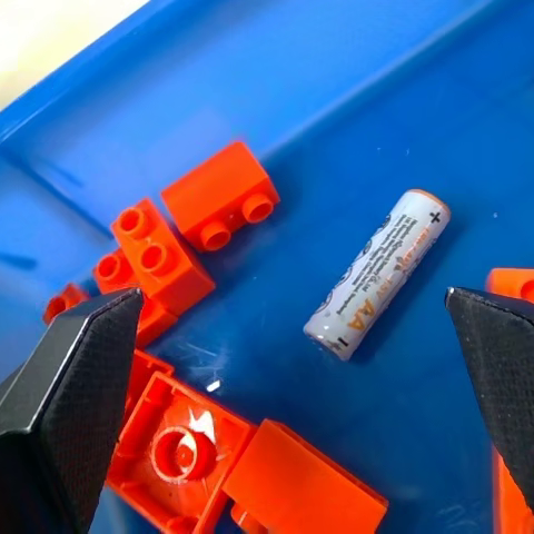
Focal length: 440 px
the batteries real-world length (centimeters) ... 6
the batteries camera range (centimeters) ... 13
